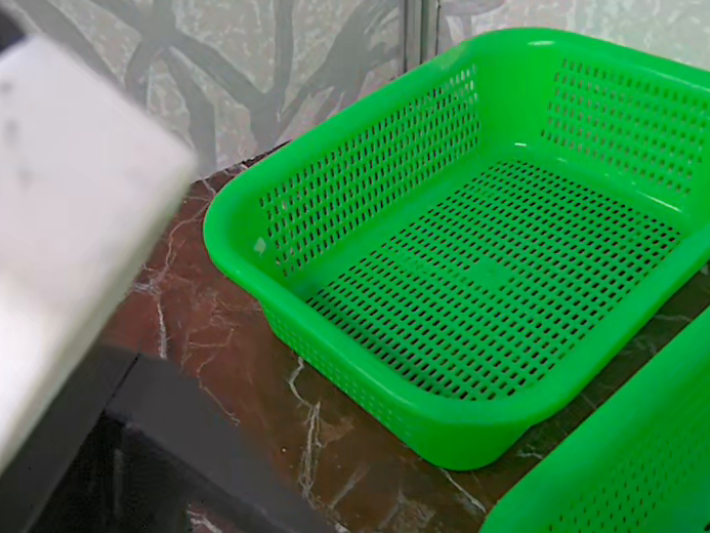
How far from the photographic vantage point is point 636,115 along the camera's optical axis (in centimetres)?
59.0

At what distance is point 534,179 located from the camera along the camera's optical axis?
0.630 meters

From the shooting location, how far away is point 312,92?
77.5cm

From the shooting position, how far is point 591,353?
1.193 ft

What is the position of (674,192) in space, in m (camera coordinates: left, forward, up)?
(-0.246, 0.584, 0.053)

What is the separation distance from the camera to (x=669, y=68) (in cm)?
56.8

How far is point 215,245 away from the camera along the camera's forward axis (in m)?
0.443

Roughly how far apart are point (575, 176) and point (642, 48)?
4.19 inches

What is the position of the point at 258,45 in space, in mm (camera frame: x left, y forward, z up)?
(104, 709, 210)

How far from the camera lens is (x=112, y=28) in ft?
2.022

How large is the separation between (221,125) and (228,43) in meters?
0.081

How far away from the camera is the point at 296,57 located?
74.3 cm

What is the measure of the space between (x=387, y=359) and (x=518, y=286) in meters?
0.118

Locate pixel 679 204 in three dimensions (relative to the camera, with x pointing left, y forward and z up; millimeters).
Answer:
(-248, 580, 44)

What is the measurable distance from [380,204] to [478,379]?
0.582 feet

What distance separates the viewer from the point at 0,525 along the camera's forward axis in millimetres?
102

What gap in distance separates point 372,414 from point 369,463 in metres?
0.035

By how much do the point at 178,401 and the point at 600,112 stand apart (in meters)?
0.551
